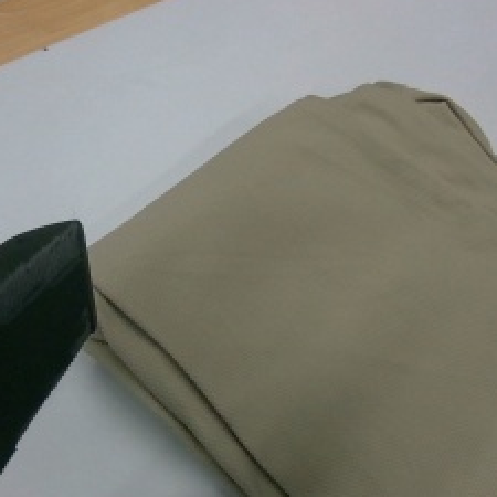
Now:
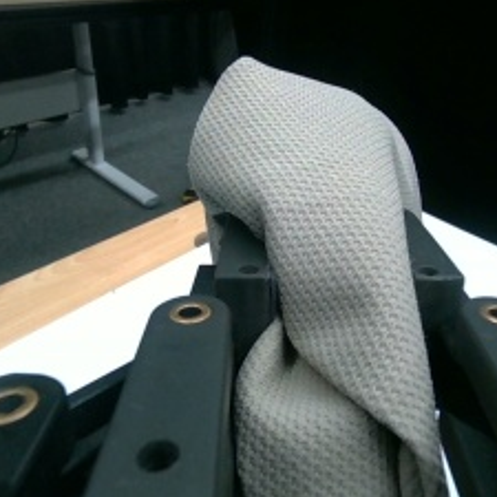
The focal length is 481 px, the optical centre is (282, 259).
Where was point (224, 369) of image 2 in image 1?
on the gripper
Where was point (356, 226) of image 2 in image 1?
moved
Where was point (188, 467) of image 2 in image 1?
on the gripper
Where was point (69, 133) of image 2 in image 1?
out of view
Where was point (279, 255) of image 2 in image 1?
moved
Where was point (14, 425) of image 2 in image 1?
on the gripper
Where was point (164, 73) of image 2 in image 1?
out of view
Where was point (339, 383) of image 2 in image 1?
moved
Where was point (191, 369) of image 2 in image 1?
on the gripper
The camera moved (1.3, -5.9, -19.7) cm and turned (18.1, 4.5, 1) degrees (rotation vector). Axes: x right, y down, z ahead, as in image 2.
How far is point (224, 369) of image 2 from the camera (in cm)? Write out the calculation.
Match in image 1: it moves with the camera, so can't triangulate
Estimated depth ≈ 6.3 cm
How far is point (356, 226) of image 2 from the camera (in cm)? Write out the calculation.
Match in image 1: it moved, so can't triangulate
Estimated depth ≈ 8.0 cm
